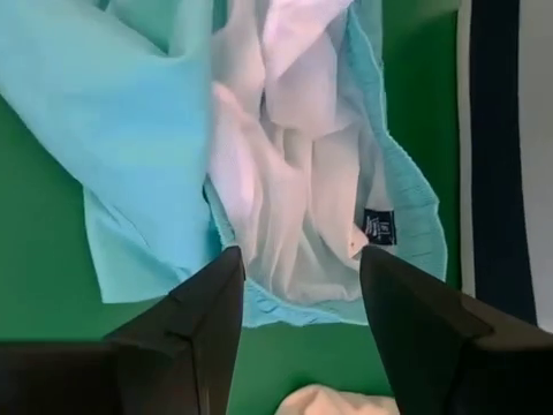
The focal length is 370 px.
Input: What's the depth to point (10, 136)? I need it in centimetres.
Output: 21.8
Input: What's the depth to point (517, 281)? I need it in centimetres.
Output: 32.7
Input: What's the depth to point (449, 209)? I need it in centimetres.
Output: 40.1
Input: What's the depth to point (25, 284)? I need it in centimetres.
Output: 21.5
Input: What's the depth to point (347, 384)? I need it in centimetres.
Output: 31.7
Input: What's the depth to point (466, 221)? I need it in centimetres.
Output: 39.5
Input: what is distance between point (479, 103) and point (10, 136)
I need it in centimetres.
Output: 40.2
